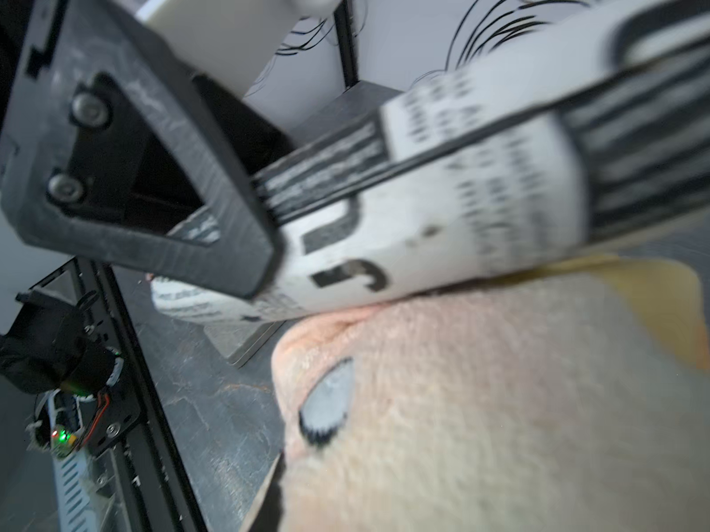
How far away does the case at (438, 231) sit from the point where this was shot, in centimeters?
5.5 cm.
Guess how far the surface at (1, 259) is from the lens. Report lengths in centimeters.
47.7 cm.
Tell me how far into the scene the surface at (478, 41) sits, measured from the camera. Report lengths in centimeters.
57.4 cm.
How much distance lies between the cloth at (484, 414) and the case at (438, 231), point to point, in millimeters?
28 mm.
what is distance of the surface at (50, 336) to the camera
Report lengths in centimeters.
30.0 cm.
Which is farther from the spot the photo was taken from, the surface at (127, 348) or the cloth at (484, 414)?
The surface at (127, 348).
